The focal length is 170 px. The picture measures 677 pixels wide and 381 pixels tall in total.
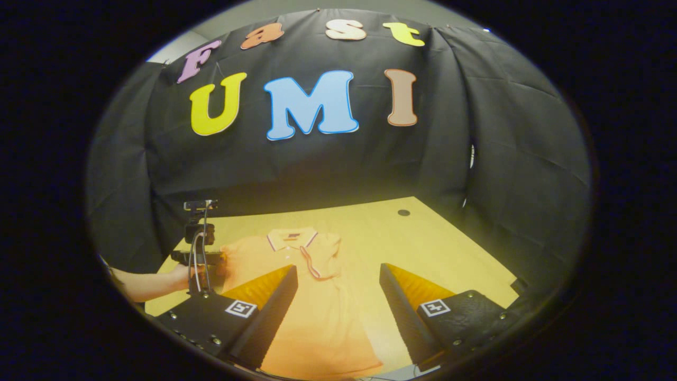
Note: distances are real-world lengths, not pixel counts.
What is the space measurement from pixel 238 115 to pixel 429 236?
2.789 feet

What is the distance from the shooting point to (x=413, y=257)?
397 mm

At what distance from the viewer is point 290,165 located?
62.0 centimetres

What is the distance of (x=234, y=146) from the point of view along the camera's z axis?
1.808 ft

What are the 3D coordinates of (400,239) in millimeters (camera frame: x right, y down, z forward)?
(188, 155, 480)

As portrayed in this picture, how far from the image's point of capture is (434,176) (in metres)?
0.693

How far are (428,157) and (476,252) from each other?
501 mm

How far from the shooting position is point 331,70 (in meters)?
0.477

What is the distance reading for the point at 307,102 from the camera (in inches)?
20.83

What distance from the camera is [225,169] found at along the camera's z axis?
1.896 feet

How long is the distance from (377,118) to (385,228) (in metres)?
0.466

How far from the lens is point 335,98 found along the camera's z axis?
529mm

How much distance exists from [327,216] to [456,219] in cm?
67.5

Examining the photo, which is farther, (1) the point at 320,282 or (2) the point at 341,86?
(2) the point at 341,86

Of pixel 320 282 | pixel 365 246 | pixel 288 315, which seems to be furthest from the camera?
pixel 365 246

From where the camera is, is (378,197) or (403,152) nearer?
(403,152)

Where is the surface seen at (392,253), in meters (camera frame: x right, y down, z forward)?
(0.147, 0.182, 0.429)

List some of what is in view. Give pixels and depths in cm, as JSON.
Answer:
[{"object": "shirt", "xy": [322, 317], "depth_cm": 25.1}, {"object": "black cloth wall", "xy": [317, 164], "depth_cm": 63.7}]
